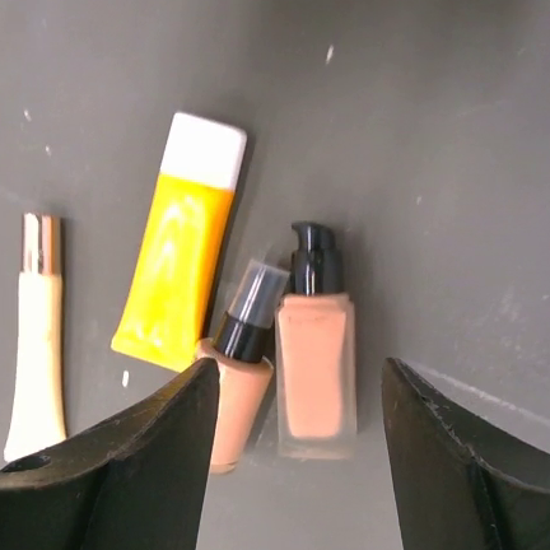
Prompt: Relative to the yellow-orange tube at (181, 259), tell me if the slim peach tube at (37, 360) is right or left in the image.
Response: left

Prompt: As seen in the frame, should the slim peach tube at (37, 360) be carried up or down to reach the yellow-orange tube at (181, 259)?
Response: up

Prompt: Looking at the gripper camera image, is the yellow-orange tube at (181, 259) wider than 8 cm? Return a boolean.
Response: false

